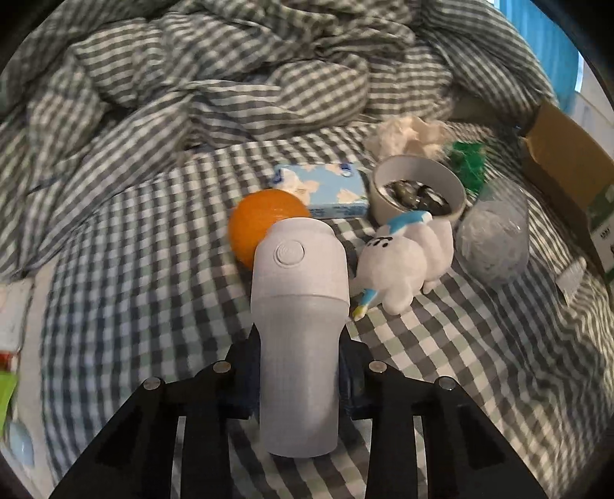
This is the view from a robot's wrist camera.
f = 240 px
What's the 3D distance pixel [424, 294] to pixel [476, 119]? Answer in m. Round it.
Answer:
0.46 meters.
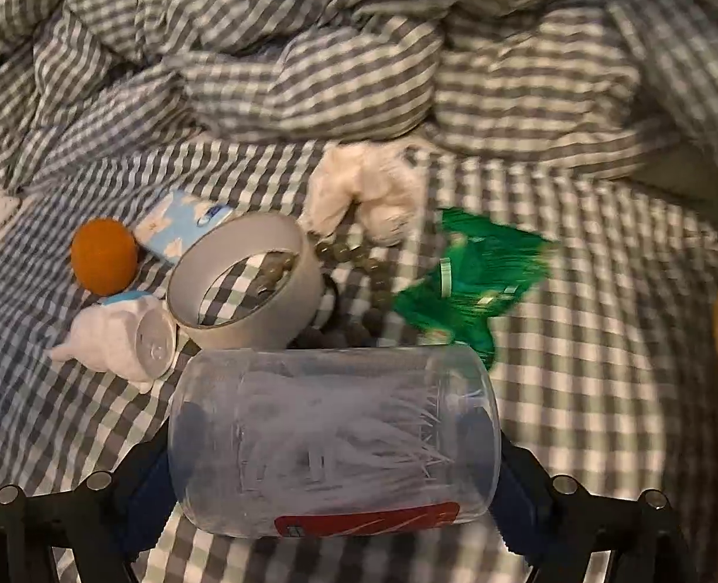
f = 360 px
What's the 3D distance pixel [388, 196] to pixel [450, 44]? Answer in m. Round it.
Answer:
0.18 meters.
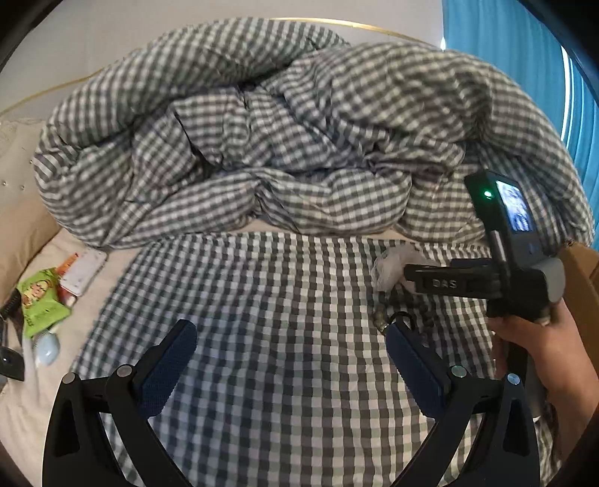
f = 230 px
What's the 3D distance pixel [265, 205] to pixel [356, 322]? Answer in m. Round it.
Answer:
0.23 meters.
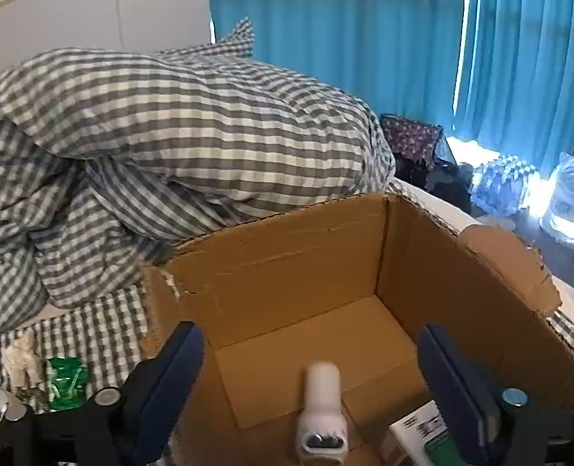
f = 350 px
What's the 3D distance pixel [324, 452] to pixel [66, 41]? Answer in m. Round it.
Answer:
1.33 meters.
